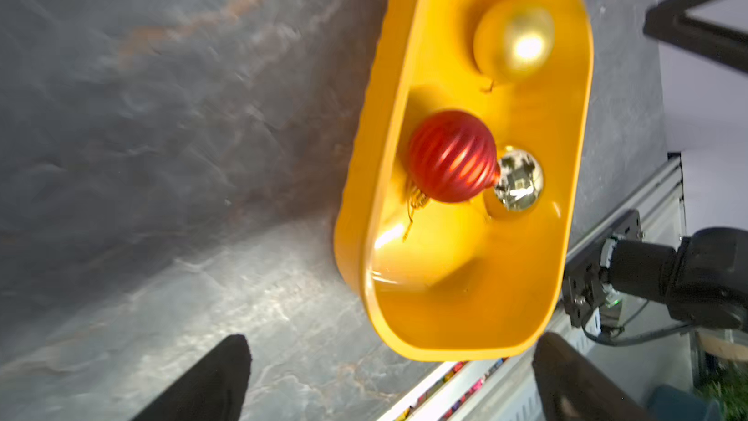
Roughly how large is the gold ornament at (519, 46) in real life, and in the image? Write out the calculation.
Real span: about 5.4 cm
Endpoints: (485, 12), (540, 67)
Span in pixels = sqrt((540 - 485)^2 + (67 - 12)^2) = 78 px
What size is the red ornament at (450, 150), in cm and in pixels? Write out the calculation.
Real span: about 5.4 cm
Endpoints: (444, 111), (459, 201)
Span in pixels = sqrt((459 - 444)^2 + (201 - 111)^2) = 91 px
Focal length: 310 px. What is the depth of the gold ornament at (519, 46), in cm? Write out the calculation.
Distance from the camera = focal length * real span / span in pixels = 310 * 5.4 / 78 = 21.5 cm
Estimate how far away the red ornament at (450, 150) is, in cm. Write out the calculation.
Distance from the camera = focal length * real span / span in pixels = 310 * 5.4 / 91 = 18.4 cm
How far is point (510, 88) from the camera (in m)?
0.266
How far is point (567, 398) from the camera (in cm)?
7.9
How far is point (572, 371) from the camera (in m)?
0.077
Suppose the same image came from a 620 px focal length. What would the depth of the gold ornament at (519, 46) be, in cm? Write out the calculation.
Distance from the camera = focal length * real span / span in pixels = 620 * 5.4 / 78 = 42.9 cm
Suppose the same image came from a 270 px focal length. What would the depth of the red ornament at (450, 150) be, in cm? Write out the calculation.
Distance from the camera = focal length * real span / span in pixels = 270 * 5.4 / 91 = 16.0 cm
